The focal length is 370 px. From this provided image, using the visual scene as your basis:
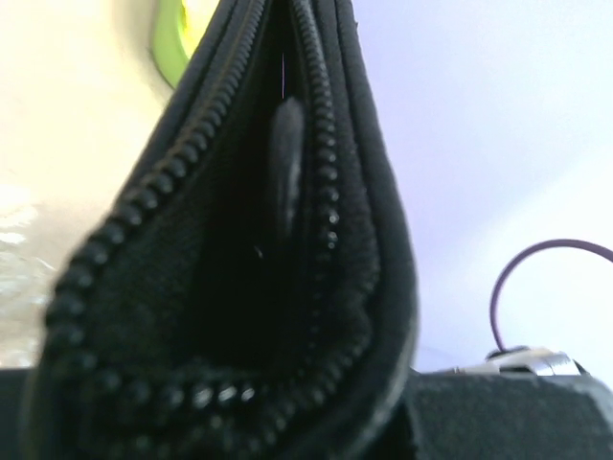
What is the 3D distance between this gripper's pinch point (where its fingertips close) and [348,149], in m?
0.087

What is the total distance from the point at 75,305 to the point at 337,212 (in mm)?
43

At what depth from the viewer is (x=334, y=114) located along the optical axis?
0.249 ft

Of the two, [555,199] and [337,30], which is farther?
[555,199]

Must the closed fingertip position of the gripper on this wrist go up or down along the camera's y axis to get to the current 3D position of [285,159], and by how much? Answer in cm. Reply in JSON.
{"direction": "up", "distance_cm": 4.0}

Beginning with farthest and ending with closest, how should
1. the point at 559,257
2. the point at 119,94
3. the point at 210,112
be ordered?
the point at 559,257 > the point at 119,94 > the point at 210,112

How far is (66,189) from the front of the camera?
391 mm

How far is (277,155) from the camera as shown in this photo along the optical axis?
0.262ft

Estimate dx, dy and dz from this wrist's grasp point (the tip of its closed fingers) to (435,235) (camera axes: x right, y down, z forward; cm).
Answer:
(26.7, -2.0, 63.9)

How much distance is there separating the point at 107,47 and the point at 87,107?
86mm

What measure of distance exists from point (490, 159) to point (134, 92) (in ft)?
2.054

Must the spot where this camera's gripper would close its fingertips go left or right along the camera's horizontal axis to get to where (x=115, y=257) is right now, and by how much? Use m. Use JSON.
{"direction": "left", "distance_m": 0.022}

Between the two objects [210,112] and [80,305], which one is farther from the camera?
[210,112]

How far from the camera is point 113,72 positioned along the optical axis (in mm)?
448

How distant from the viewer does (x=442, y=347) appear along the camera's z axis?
2.710 feet

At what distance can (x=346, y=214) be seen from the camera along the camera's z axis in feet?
0.221

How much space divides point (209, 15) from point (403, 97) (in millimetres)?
438

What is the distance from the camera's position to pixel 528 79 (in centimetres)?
67.2

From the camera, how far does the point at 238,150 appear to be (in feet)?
0.263

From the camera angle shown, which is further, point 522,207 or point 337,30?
point 522,207

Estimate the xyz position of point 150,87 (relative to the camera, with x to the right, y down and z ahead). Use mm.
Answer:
(-218, -196, 499)

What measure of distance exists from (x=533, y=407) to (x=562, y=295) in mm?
831

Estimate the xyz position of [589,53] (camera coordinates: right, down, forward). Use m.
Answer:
(0.473, -0.307, 0.632)

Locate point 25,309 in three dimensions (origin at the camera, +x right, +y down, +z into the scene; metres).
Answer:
(-0.273, 0.072, 0.350)

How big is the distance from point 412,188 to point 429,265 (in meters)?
0.171

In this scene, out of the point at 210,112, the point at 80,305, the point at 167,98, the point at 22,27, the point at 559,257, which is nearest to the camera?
the point at 80,305

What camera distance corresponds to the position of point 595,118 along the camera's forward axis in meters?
0.645
